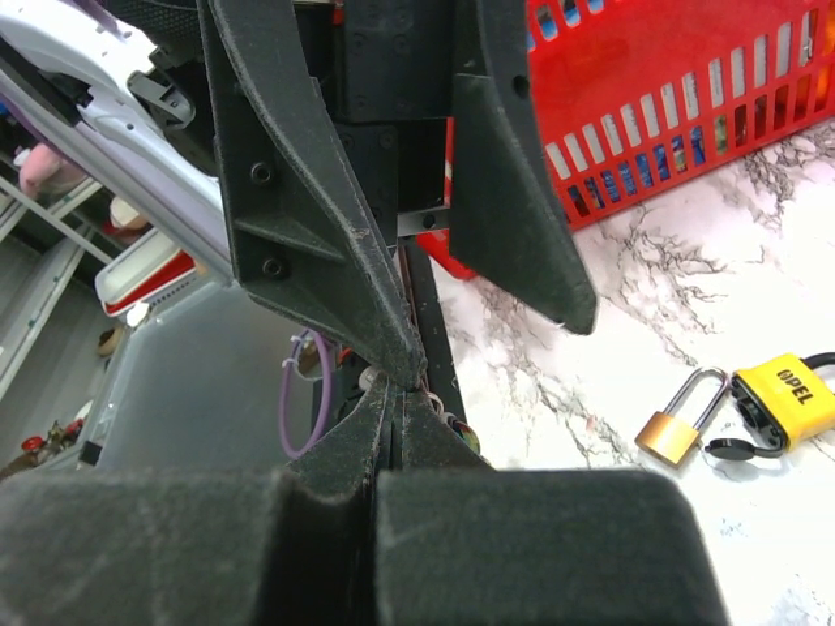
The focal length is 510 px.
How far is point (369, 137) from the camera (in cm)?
17.3
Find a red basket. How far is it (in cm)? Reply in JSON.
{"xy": [656, 91], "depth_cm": 37.0}
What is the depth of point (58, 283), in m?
2.25
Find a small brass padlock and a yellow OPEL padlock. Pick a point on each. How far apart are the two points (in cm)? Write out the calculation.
Small brass padlock: pixel (668, 437), depth ≈ 31.8 cm
Yellow OPEL padlock: pixel (784, 401), depth ≈ 28.2 cm
Gap in the image plane ≈ 5.6 cm
Depth gap = 31.8 − 28.2 = 3.6 cm
Distance = √(gap in the image plane² + depth gap²) = √(5.6² + 3.6²) = 6.7 cm
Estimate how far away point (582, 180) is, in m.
0.43
